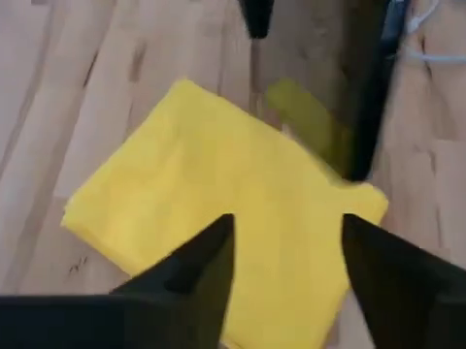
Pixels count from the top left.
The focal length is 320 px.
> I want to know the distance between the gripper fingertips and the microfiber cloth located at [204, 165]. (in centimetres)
approx 15.0 cm
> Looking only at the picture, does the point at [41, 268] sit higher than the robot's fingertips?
no
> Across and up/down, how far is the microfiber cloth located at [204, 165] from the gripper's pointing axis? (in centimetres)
left 5.7 cm, down 2.3 cm
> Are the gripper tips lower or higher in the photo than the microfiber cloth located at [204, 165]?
lower
